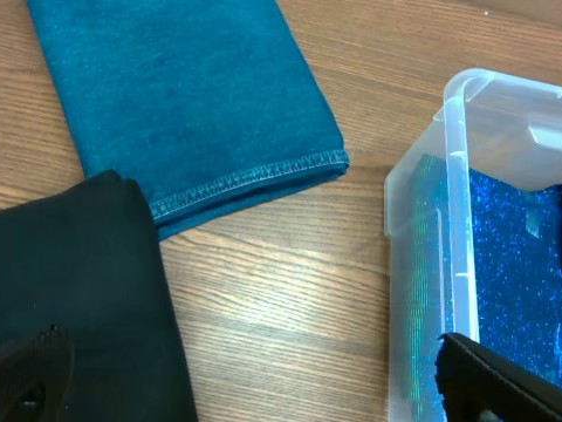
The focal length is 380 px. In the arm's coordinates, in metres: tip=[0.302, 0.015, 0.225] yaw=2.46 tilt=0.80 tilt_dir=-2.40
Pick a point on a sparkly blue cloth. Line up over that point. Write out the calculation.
Sparkly blue cloth: pixel (518, 216)
Where the gripper would land: (207, 345)
Offset right in the picture ≈ 0.256 m
Offset up in the picture ≈ 0.107 m
Picture right, in the arm's axes = (cos(yaw), sin(yaw)) = (cos(2.46), sin(2.46)) = (-0.777, 0.630)
Picture up, in the arm's axes = (-sin(yaw), cos(yaw)) = (-0.630, -0.777)
Move = offset right * picture right + offset up * picture up = 0.256 * (-0.777, 0.630) + 0.107 * (-0.630, -0.777) = (-0.266, 0.078) m
Goal = tip + move = (0.302, 0.015) + (-0.266, 0.078) = (0.036, 0.093) m
Distance to move = sqrt((-0.266)^2 + 0.078^2) = 0.277 m
Lined up already (within 0.02 m)? 0.277 >= 0.02, so no
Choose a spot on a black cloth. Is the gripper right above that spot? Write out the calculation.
Black cloth: pixel (62, 269)
Where the gripper would land: (207, 345)
Offset right in the picture ≈ -0.105 m
Offset up in the picture ≈ 0.049 m
Picture right, in the arm's axes = (cos(yaw), sin(yaw)) = (cos(2.46), sin(2.46)) = (-0.777, 0.630)
Picture up, in the arm's axes = (-sin(yaw), cos(yaw)) = (-0.630, -0.777)
Move = offset right * picture right + offset up * picture up = -0.105 * (-0.777, 0.630) + 0.049 * (-0.630, -0.777) = (0.051, -0.104) m
Goal = tip + move = (0.302, 0.015) + (0.051, -0.104) = (0.353, -0.089) m
Distance to move = sqrt(0.051^2 + (-0.104)^2) = 0.116 m
Lined up (within 0.02 m)? 0.116 >= 0.02, so no
